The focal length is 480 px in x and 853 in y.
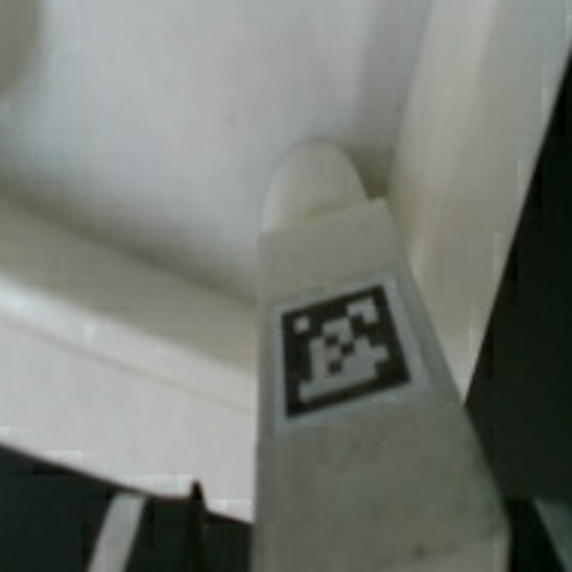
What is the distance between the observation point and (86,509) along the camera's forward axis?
17.0 cm

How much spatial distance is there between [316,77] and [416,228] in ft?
0.129

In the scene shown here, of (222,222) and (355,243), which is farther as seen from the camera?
(222,222)

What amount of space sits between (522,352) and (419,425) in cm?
11.5

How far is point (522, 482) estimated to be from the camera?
0.586ft

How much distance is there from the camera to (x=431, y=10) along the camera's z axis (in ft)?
0.430

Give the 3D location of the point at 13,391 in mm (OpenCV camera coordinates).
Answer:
(-69, 15, 126)

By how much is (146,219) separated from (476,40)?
0.314ft

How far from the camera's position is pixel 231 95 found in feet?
0.453

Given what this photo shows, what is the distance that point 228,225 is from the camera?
0.147 m

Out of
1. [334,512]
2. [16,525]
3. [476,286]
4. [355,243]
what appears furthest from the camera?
[16,525]

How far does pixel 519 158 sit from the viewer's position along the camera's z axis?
118 millimetres

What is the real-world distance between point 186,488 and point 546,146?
0.407 feet

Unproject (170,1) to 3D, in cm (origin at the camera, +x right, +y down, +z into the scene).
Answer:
(-3.1, -4.4, 13.2)

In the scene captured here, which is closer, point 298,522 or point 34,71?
point 298,522

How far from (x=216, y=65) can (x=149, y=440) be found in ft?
0.201

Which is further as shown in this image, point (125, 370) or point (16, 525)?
point (16, 525)

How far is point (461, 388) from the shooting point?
0.435 ft

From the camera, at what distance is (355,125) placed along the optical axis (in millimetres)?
142

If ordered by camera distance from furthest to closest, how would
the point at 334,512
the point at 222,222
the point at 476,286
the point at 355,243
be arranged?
1. the point at 222,222
2. the point at 476,286
3. the point at 355,243
4. the point at 334,512

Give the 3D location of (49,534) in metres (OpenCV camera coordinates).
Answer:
(-0.082, 0.049, 0.171)

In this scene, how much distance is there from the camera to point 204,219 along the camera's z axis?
14.6 centimetres
